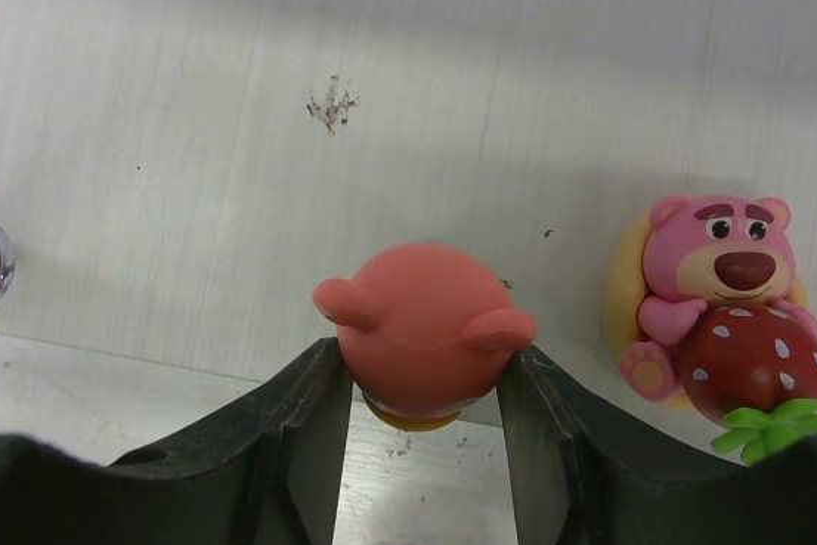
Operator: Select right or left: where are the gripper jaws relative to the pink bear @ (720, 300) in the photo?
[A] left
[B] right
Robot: [A]
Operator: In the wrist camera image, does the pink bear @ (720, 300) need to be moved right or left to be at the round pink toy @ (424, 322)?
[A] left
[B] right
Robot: [A]
